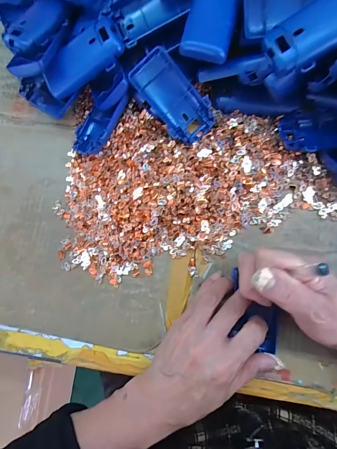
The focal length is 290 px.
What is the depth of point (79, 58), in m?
0.286
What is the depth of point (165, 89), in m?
0.301
